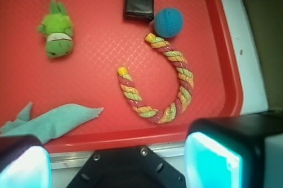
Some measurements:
### Please report the distance between the lens and the blue ball at 168,22. Report lengths in mm.
242 mm

### Please report the distance between the lens and the green toy at 57,32. Report lengths in mm.
243 mm

### Please report the distance between the lens and the rag at 51,121. Report lengths in mm.
233 mm

### Please report the distance between the lens and the red tray at 7,87. Report lengths in mm.
252 mm

### Please report the distance between the lens and the black box at 139,3. Report lengths in mm.
257 mm

### Measure the green toy at 57,32 for me, longest side. Report lengths in mm.
66 mm

### I'm curious how wide the blue ball at 168,22 is. Report lengths in mm.
40 mm

### Width of the green toy at 57,32 please. Report lengths in mm.
43 mm

